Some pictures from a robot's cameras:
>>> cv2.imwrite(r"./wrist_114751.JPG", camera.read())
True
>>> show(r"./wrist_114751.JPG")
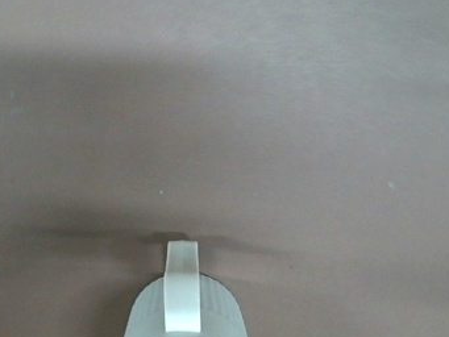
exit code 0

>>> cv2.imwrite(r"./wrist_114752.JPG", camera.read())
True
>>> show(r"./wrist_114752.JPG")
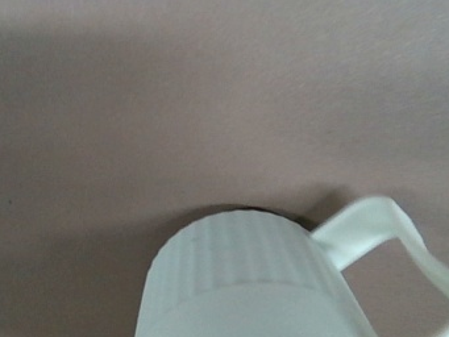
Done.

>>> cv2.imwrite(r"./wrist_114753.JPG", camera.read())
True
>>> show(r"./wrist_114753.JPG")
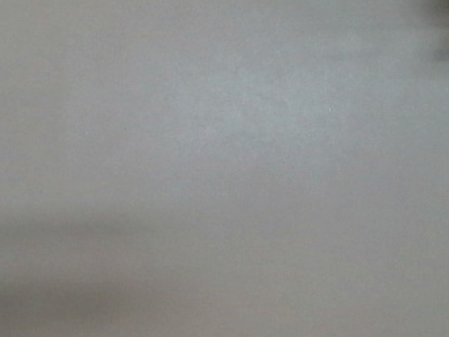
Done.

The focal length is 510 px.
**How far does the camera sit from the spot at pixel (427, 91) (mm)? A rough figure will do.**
Roughly 627 mm.

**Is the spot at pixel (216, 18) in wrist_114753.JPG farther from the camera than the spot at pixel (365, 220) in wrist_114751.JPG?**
Yes.

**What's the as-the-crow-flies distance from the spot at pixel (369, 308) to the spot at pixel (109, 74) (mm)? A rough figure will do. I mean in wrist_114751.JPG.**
Roughly 226 mm.

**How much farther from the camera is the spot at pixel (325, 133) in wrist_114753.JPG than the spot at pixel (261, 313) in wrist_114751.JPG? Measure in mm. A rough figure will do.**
275 mm.

